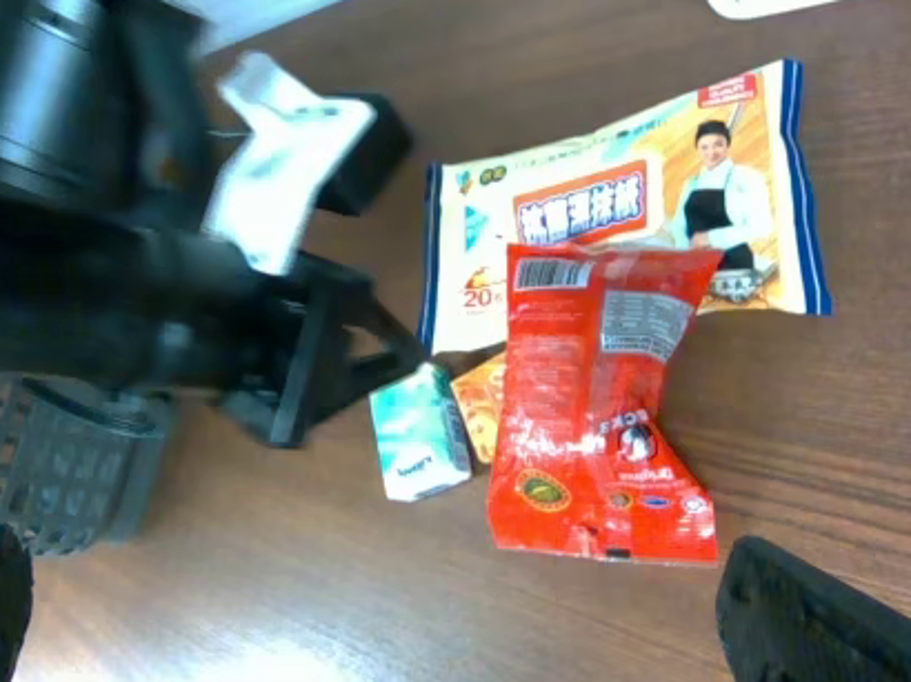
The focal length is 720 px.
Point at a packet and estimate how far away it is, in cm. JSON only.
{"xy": [596, 496], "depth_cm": 34.5}
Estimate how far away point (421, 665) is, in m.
0.421
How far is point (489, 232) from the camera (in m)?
0.458
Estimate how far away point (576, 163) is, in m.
0.417
